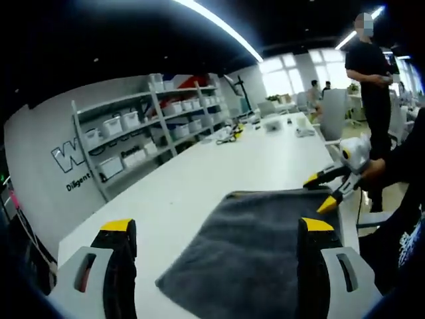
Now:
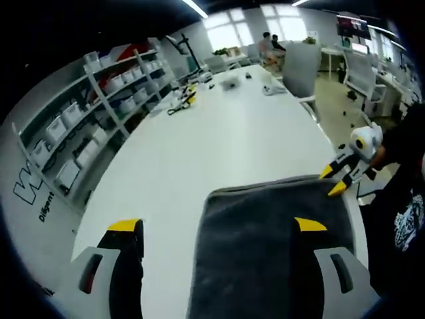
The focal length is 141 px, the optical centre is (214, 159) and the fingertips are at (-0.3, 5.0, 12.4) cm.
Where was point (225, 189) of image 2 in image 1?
[242, 191]
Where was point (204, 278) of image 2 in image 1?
[200, 244]
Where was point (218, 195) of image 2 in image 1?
[236, 195]
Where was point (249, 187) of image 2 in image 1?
[262, 191]
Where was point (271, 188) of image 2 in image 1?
[278, 192]
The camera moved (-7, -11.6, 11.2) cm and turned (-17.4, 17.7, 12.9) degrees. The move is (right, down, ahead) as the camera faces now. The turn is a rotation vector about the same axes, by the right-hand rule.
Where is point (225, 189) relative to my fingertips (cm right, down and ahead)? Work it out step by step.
Match in image 1: (242, 191)
Lens distortion: small
Corrected for the turn = (242, 191) rotated by (17.4, -17.7, -12.9) degrees = (199, 146)
Disparity in y = 146 - 189 = -43 px
Pixels from centre = 146 - 159 = -13 px
Depth = (focal length * move down - pixels from centre * move ahead) / disparity = (141 * (-11.6) - (-13) * 11.2) / (-43) = (-1635.6 - (-145.6)) / (-43) = -1490 / (-43) = 34.7 cm
Right of the camera = (x - centre x) * depth / focal length = (225 - 214) * 34.7 / 141 = 2.7 cm
Down from the camera = (y - centre y) * depth / focal length = (189 - 159) * 34.7 / 141 = 7.4 cm
Offset = (right, down, depth) - fingertips = (2.7, 7.4, 34.7) - (-0.3, 5.0, 12.4) = (3.0, 2.4, 22.3) cm
Between the fingers? no
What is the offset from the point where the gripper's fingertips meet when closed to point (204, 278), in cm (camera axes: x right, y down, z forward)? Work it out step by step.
Match in image 1: (200, 244)
Lens distortion: too large to triangulate
Depth by eye ~ 20.8 cm
Right of the camera ~ -2.0 cm
Down from the camera ~ 23.8 cm
Offset = (right, down, depth) - fingertips = (-2.0, 23.8, 20.8) - (-0.3, 5.0, 12.4) = (-1.7, 18.8, 8.4) cm
Between the fingers? no
